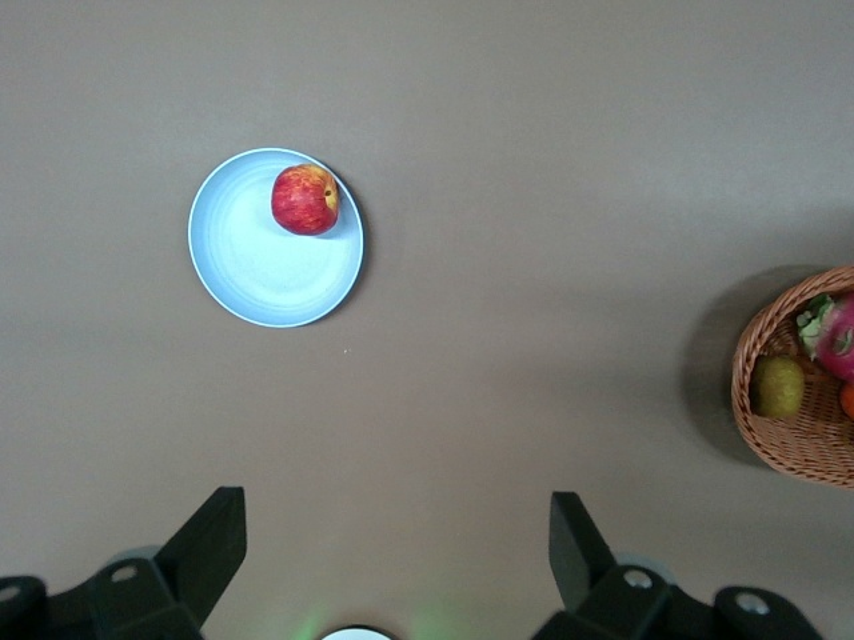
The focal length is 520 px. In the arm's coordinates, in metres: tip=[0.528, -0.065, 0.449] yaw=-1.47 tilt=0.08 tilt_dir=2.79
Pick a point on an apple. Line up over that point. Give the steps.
Apple: pixel (303, 187)
Where the gripper would land: (436, 315)
Gap right in the image ≈ -0.128 m
Gap up in the image ≈ 0.144 m
Image right, in the arm's axes = (cos(yaw), sin(yaw)) = (cos(-1.47), sin(-1.47)) = (0.101, -0.995)
Image up, in the arm's axes = (-sin(yaw), cos(yaw)) = (0.995, 0.101)
Move = gap right × image right + gap up × image up = -0.128 × (0.101, -0.995) + 0.144 × (0.995, 0.101) = (0.130, 0.142) m
New position = tip + move = (0.528, -0.065) + (0.130, 0.142) = (0.658, 0.077) m
Distance to move = √(0.130² + 0.142²) = 0.193 m
Already lined up (within 0.02 m)? 0.193 ≥ 0.02, so no
